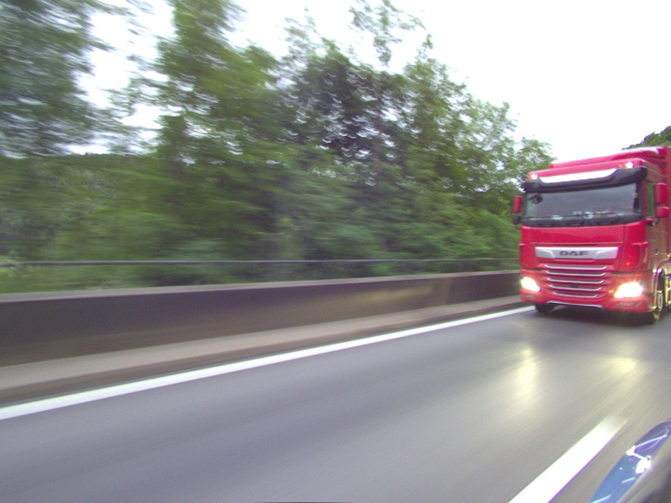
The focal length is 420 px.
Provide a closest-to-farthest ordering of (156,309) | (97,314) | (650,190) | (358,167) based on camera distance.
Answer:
1. (97,314)
2. (156,309)
3. (650,190)
4. (358,167)

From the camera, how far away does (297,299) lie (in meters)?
7.16

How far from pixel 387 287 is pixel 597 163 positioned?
531 centimetres

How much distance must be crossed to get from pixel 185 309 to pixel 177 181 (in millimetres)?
13524

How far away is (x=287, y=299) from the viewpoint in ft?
22.9

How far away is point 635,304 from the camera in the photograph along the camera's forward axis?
349 inches

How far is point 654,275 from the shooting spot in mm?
8949

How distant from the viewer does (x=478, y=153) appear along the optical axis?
4131 centimetres

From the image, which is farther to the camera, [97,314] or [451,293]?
[451,293]

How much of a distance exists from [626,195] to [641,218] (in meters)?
1.07

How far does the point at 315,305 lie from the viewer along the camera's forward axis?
7436mm

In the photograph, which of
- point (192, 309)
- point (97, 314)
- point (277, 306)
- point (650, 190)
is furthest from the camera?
point (650, 190)

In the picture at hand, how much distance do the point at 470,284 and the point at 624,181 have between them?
13.1 feet

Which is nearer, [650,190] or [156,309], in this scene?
[156,309]

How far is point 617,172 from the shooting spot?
360 inches

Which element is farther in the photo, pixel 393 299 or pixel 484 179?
pixel 484 179

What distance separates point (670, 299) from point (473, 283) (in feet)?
13.9

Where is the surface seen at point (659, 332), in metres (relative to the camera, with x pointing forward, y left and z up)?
(8.16, -5.95, -1.44)

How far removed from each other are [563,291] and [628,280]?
123 cm

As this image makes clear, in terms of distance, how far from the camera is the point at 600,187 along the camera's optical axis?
31.2 ft

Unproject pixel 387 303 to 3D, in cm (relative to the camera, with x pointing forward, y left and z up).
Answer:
(890, -107, -106)

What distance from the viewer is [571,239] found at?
963 centimetres

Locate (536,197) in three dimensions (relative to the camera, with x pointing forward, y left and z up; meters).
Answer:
(10.20, -4.72, 1.23)
